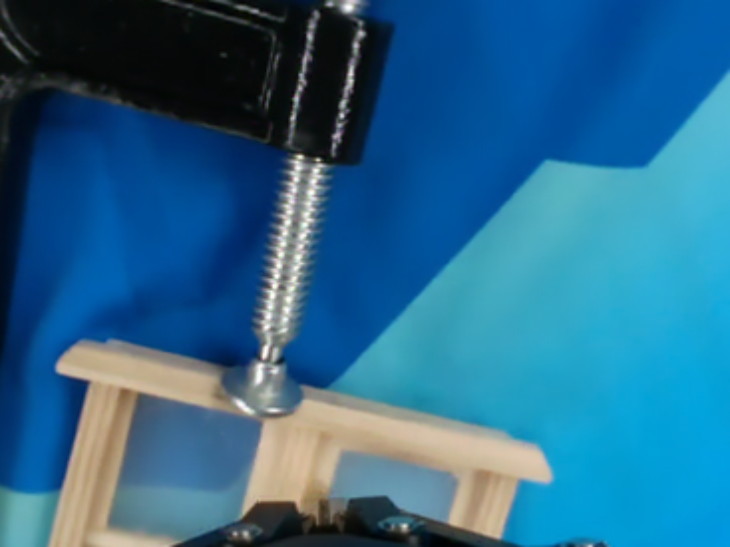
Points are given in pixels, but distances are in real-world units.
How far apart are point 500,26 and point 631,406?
12.5 cm

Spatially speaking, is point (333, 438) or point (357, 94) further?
point (333, 438)

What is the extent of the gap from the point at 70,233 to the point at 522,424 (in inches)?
5.91

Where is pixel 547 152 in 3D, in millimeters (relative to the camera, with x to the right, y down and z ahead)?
(53, -35, 263)

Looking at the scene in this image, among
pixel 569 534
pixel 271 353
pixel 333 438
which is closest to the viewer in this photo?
pixel 271 353

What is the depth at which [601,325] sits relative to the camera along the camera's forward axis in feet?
0.915

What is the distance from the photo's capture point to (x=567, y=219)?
269 mm

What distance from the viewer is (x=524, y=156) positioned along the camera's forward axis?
26.3 cm

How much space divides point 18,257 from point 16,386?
0.133 feet

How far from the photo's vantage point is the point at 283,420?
0.260 meters

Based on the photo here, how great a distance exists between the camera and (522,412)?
0.935ft

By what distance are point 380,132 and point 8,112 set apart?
10.1 cm

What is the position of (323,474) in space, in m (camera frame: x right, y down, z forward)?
(-0.013, 0.062, 0.275)

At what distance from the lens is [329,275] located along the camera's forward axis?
26.8 cm

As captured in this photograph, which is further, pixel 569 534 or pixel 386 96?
pixel 569 534

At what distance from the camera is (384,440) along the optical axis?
266mm

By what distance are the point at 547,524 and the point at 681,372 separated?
6.5 cm

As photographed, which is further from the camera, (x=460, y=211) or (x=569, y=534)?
(x=569, y=534)

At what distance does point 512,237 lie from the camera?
269mm

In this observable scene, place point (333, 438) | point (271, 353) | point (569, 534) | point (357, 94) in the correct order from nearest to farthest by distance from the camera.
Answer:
point (357, 94), point (271, 353), point (333, 438), point (569, 534)

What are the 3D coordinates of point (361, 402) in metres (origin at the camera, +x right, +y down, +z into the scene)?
(-0.001, 0.040, 0.275)

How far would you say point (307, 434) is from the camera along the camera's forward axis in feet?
0.877
